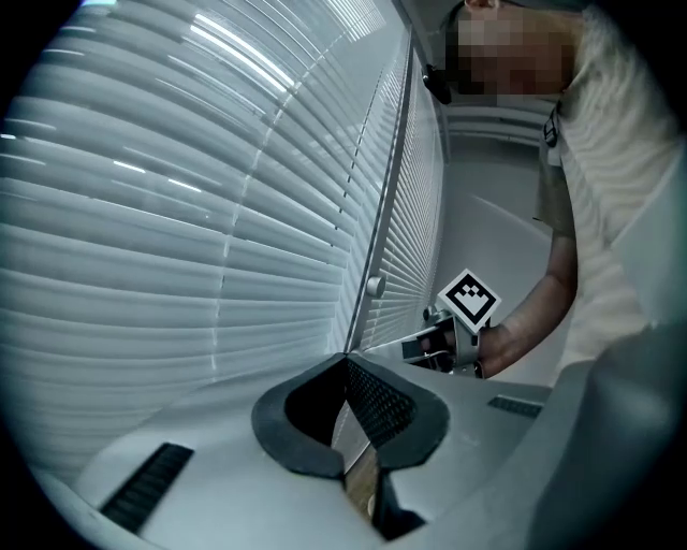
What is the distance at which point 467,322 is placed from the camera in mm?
163

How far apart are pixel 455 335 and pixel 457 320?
0.061 ft

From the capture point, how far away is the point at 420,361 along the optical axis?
0.178 meters

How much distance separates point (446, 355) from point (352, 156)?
0.334 meters

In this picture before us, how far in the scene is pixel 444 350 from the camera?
0.580 ft

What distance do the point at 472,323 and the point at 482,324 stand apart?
0.53 inches

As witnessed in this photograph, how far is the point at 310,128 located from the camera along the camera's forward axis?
0.558 feet

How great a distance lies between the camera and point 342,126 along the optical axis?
210 mm

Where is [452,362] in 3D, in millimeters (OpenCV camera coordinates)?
(136, 111, 166)

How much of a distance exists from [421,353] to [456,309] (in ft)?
0.233

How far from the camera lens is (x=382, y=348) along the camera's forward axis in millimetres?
195

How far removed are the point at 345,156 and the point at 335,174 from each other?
0.044 meters

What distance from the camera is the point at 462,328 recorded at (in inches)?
6.55

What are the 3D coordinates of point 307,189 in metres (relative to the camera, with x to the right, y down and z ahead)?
(-0.047, -0.109, 0.193)

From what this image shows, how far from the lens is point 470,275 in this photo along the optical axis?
201mm

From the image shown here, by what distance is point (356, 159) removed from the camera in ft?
0.823

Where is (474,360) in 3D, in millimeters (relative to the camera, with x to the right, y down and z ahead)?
(162, 107, 154)

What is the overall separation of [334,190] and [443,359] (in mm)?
283

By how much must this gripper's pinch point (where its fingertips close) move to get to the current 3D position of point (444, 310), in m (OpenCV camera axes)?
(0.126, -0.005, 0.082)
